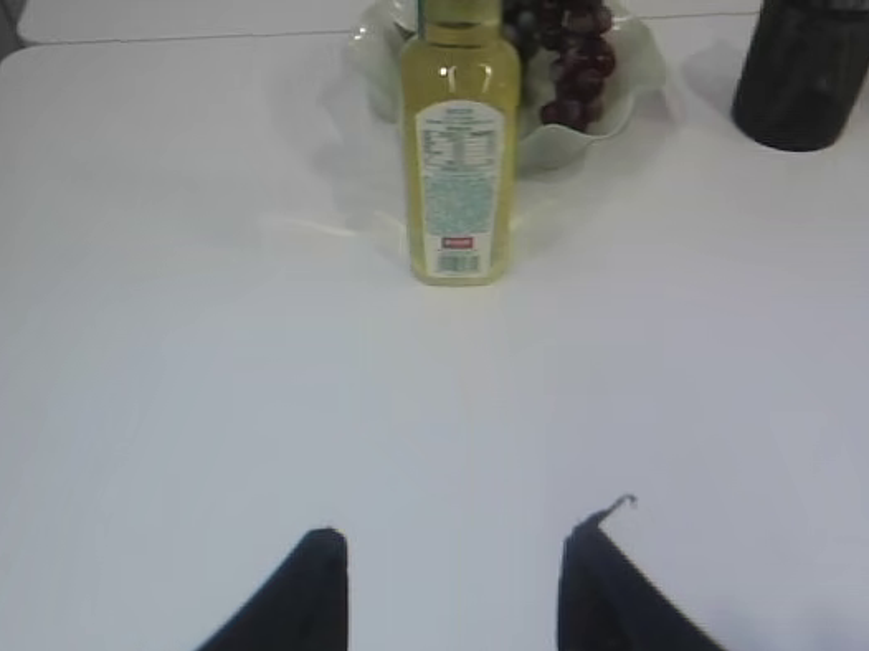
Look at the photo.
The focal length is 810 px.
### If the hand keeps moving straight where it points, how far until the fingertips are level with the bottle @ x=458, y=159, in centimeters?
32.9 centimeters

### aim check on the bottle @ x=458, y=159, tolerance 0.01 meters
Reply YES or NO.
NO

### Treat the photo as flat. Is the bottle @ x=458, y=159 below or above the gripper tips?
above

